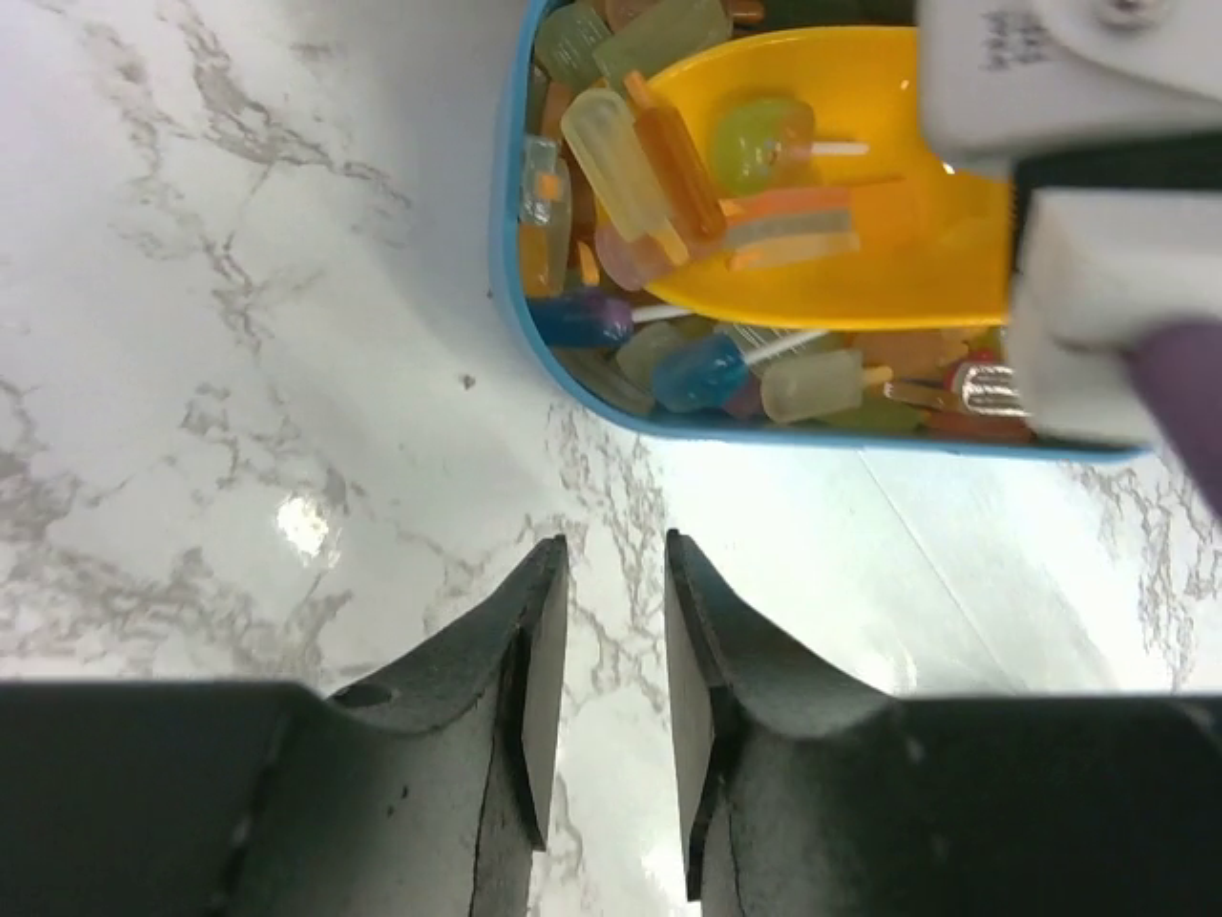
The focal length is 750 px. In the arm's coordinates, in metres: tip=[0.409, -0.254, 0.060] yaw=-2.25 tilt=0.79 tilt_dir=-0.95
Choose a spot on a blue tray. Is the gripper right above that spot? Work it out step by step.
Blue tray: at (711, 425)
Spot straight below the gripper: (570, 512)
Offset right in the image ~ 0.025 m
Offset up in the image ~ 0.024 m
Image right, in the arm's axes = (cos(yaw), sin(yaw)) = (cos(-2.25), sin(-2.25)) = (-0.628, -0.778)
Image up, in the arm's axes = (-sin(yaw), cos(yaw)) = (0.778, -0.628)
Move = offset right * image right + offset up * image up = 0.025 * (-0.628, -0.778) + 0.024 * (0.778, -0.628) = (0.003, -0.035) m
New position = tip + move = (0.409, -0.254) + (0.003, -0.035) = (0.412, -0.289) m
Distance to move = sqrt(0.003**2 + (-0.035)**2) = 0.035 m
Lined up (within 0.02 m)? 0.035 >= 0.02, so no
